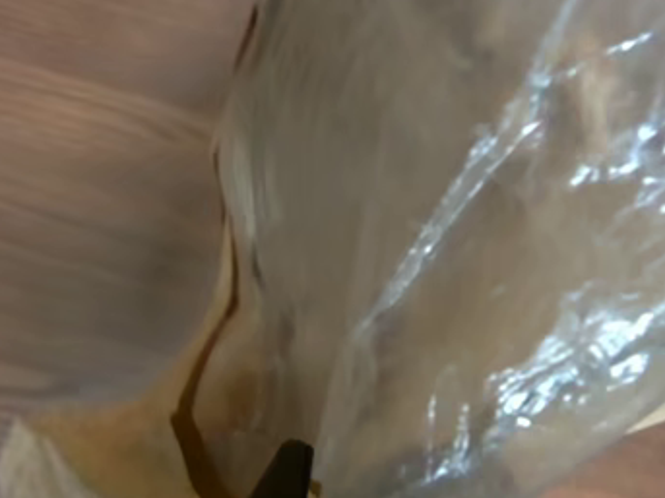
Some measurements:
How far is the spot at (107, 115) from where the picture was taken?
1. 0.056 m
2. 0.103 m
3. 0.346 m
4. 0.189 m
3
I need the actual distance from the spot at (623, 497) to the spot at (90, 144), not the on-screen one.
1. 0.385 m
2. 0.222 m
1
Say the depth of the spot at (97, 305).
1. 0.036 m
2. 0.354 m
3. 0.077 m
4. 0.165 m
2
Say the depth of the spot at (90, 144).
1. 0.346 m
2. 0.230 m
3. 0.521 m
1
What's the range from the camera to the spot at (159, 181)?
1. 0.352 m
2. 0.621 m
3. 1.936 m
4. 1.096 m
1
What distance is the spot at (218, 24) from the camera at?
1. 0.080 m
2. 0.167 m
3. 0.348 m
3
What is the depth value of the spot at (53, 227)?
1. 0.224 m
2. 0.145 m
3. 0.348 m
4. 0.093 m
3
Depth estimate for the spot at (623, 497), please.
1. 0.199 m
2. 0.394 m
2
